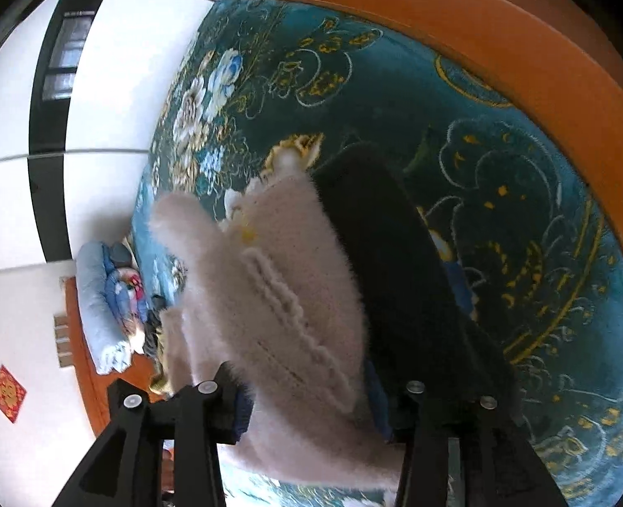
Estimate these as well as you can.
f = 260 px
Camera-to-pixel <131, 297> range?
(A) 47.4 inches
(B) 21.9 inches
(A)
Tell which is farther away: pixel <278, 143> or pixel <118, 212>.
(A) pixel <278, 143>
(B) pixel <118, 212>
(B)
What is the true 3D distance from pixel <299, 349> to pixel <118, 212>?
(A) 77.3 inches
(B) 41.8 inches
(A)
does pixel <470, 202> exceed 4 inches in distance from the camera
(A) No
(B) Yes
(B)
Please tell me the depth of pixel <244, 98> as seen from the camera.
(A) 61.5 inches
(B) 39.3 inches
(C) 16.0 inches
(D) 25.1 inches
(C)
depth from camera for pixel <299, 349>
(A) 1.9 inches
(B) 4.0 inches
(B)
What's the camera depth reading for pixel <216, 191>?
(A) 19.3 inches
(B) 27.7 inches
(A)
